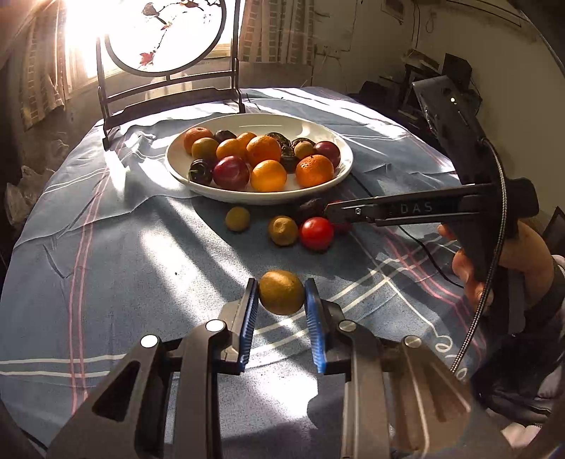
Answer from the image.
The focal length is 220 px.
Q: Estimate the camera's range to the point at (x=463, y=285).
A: 16.3 cm or so.
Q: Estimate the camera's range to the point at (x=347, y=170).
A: 23.6 cm or so.
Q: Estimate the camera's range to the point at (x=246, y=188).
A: 24.0 cm or so.
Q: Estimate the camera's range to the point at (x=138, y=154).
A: 28.6 cm or so.
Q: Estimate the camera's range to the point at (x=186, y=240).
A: 19.3 cm or so.
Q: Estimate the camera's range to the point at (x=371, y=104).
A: 110.3 cm or so.
